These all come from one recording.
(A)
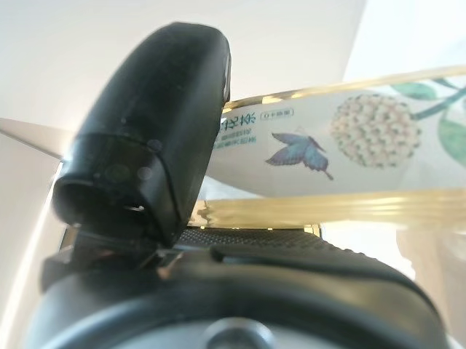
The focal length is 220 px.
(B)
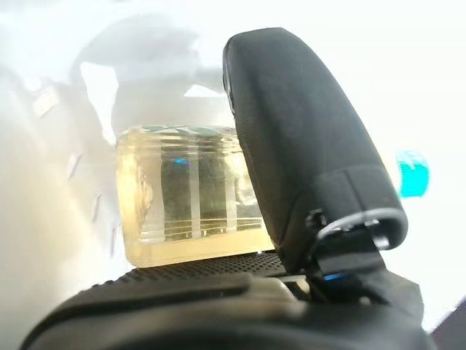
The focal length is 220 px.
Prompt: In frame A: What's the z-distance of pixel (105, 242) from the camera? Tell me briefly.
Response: It's roughly 5.4 centimetres from the lens.

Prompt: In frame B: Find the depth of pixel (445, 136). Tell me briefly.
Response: I'd say 22.3 centimetres.

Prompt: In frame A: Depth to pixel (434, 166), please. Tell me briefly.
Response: Looks like 7.2 centimetres.

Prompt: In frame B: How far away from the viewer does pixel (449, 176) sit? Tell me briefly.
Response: Looks like 23.3 centimetres.

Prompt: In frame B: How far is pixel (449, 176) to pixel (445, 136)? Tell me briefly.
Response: ~4.4 centimetres

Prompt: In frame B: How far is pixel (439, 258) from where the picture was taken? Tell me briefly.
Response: About 26.6 centimetres.

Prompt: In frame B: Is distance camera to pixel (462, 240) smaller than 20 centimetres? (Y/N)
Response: N.

